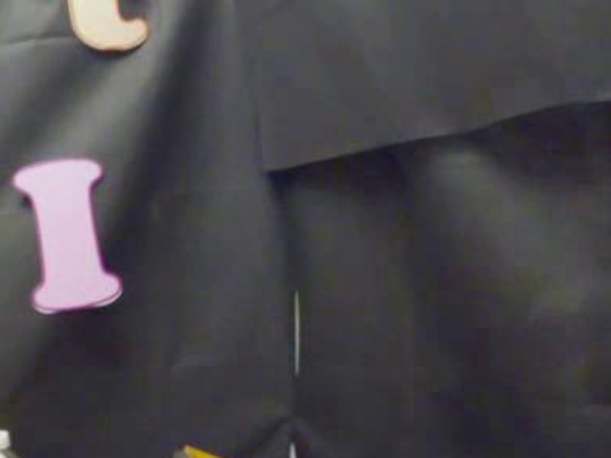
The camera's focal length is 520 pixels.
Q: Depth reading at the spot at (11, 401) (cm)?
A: roughly 73.6 centimetres
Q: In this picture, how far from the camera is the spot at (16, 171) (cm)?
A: roughly 78.7 centimetres
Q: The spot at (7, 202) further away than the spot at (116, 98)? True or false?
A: false
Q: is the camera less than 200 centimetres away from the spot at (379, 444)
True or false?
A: true
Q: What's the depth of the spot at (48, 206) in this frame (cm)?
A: roughly 80.1 centimetres
